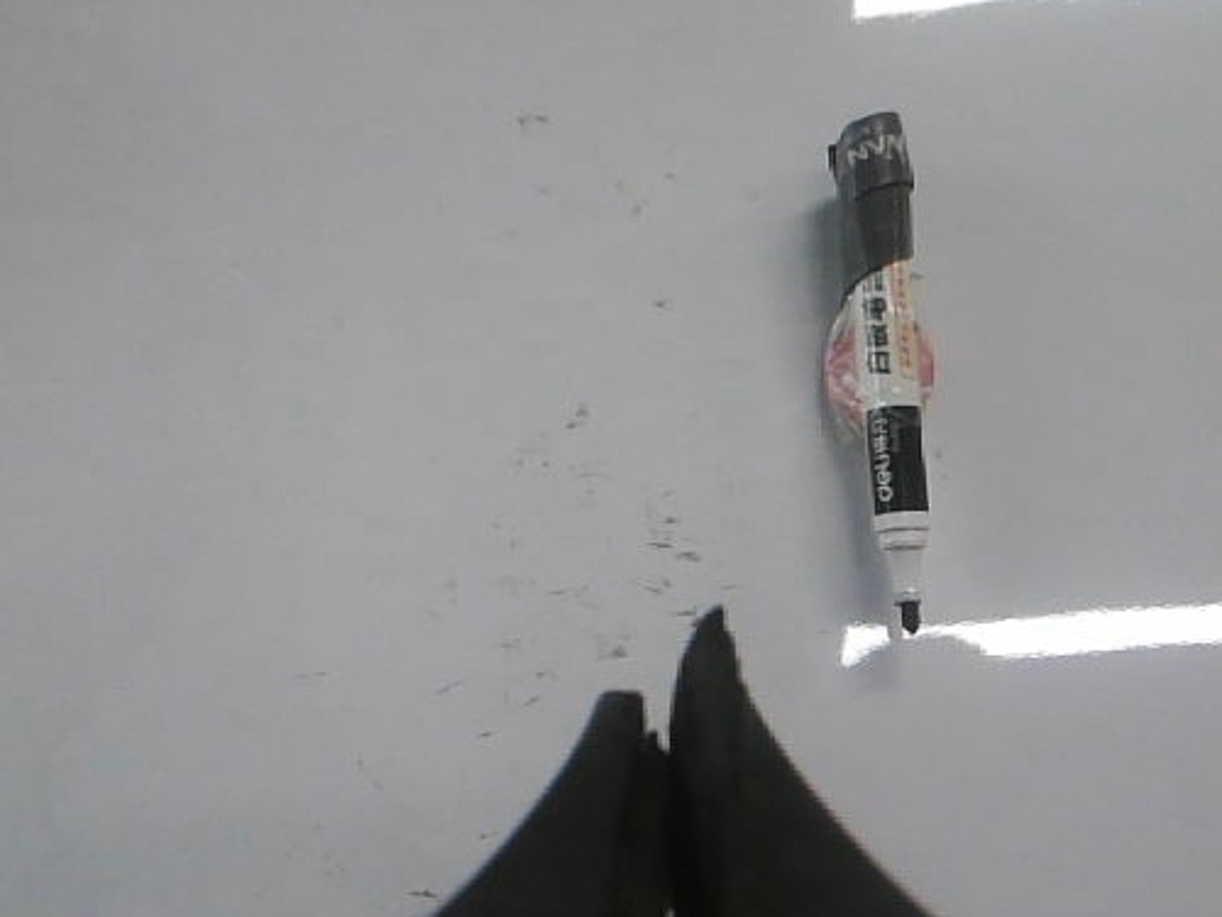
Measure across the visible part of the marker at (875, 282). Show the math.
Physical size ≈ 12.2 cm
Opposite edges: (868, 116), (890, 580)
Size in pixels = √((890 − 868)² + (580 − 116)²) = 465 px
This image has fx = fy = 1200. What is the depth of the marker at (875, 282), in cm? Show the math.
Depth = focal length × physical size ÷ size in pixels = 1200 × 12.2 ÷ 465 = 31.5 cm
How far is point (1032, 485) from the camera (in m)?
0.324
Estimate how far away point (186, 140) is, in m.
0.362
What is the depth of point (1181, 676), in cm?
31.2
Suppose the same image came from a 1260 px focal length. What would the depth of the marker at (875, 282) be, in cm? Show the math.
Depth = focal length × physical size ÷ size in pixels = 1260 × 12.2 ÷ 465 = 33.1 cm
